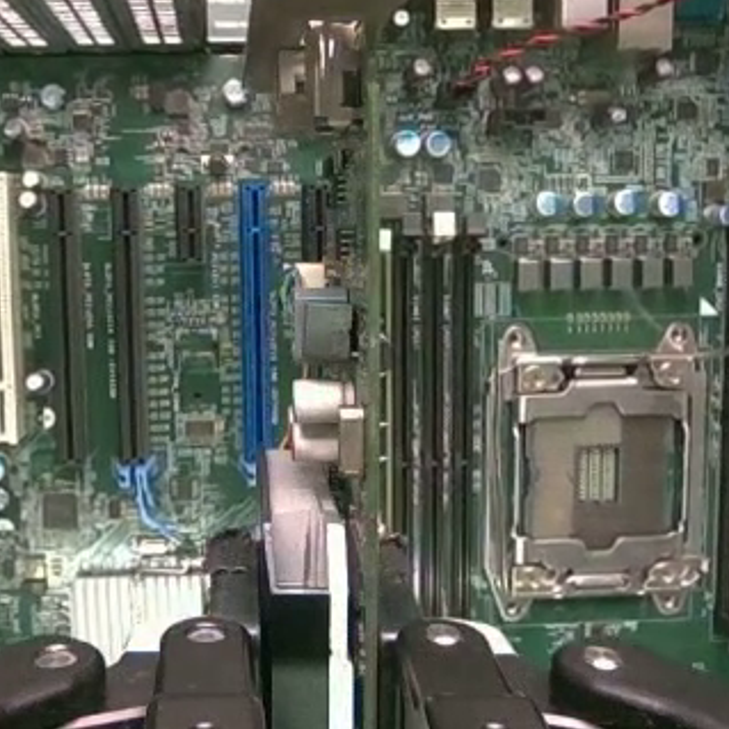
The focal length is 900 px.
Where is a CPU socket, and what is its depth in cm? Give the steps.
Position in the image: (593, 437)
Edges: (594, 356), (597, 596)
Apparent size = √((597 − 594)² + (596 − 356)²) = 240 px
True size ≈ 8.3 cm
Distance from the camera = focal length × true size ÷ apparent size = 900 × 8.3 ÷ 240 = 31.1 cm
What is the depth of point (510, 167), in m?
0.30
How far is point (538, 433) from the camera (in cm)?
30.2
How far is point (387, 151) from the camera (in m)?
0.29
